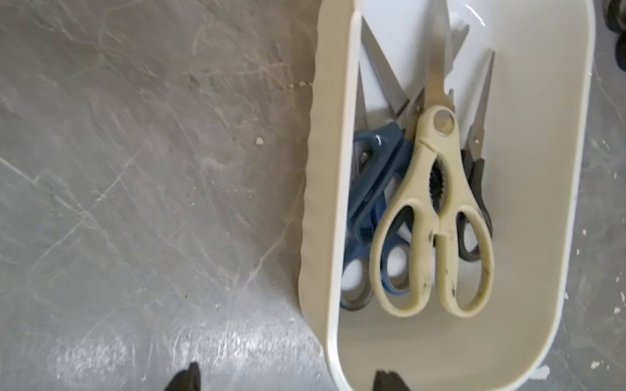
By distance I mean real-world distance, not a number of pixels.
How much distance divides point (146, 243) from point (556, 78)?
0.263 meters

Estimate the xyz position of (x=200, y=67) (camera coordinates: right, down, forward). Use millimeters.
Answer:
(-62, -66, 197)

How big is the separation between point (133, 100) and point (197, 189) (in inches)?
2.15

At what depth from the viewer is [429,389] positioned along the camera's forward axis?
0.722ft

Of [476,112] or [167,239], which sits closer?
[167,239]

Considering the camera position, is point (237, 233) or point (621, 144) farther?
point (621, 144)

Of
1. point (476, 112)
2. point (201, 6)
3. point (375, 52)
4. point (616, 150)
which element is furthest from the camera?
point (616, 150)

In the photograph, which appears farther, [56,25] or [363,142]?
[363,142]

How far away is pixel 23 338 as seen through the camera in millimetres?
176

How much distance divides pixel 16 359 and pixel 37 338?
0.50 inches

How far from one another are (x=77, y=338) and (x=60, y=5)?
156mm

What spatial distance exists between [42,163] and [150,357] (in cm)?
11.2

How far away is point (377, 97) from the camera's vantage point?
0.248 metres

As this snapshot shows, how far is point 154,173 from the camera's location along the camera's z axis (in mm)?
193

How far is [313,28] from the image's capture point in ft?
0.733

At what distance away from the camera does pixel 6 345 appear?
17.3cm

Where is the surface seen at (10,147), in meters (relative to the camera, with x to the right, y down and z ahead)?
(-0.143, -0.021, 0.164)

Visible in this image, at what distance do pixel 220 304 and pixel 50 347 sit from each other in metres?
0.087

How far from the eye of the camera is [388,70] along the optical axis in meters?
0.246

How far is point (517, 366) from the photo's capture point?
0.797 ft

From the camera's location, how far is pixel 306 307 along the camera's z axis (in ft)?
0.701

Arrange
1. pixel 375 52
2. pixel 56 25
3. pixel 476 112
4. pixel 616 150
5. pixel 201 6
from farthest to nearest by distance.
1. pixel 616 150
2. pixel 476 112
3. pixel 375 52
4. pixel 201 6
5. pixel 56 25

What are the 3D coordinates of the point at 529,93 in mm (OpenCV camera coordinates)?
(143, -64, 261)
